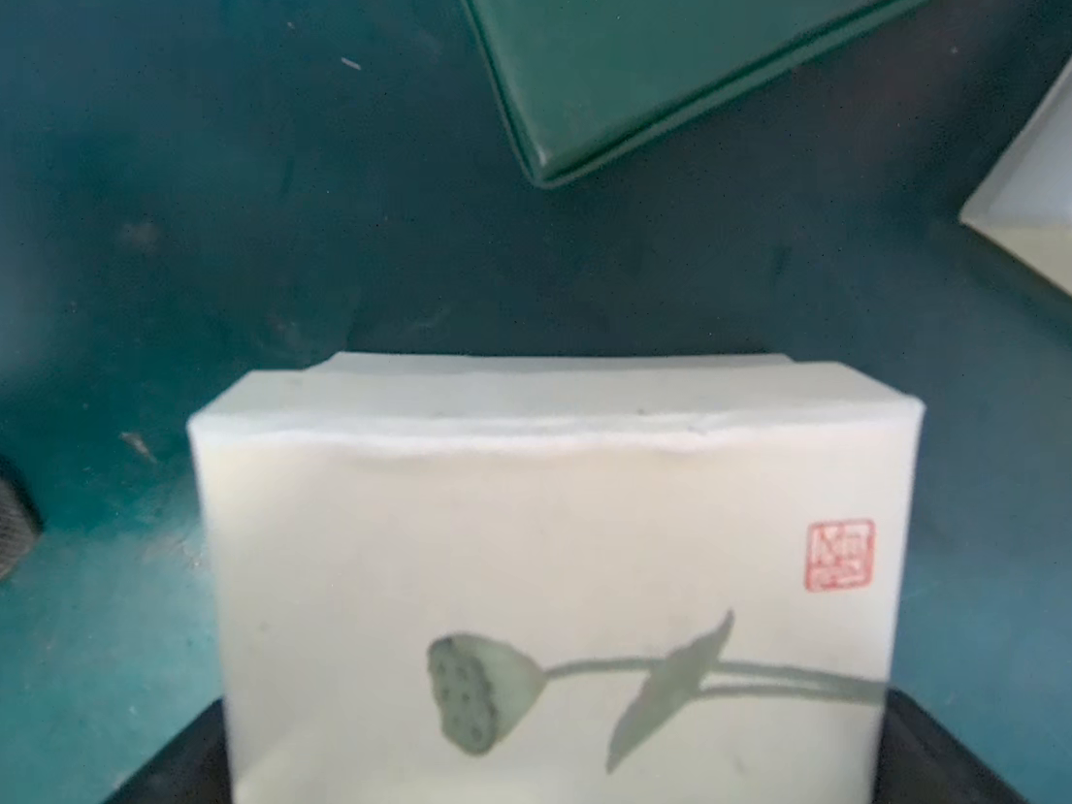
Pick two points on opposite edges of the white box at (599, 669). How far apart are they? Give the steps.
Actual size ≈ 8.4 cm
Edges: (222, 669), (890, 669)
Size in pixels = 890 − 222 = 668 px
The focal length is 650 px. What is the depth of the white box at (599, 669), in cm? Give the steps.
Depth = focal length × actual size / size in pixels = 650 × 8.4 / 668 = 8.2 cm
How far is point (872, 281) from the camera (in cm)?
12.0
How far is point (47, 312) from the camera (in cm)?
12.8
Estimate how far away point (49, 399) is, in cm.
13.1
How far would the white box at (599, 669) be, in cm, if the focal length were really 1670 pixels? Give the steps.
Depth = focal length × actual size / size in pixels = 1670 × 8.4 / 668 = 21.0 cm
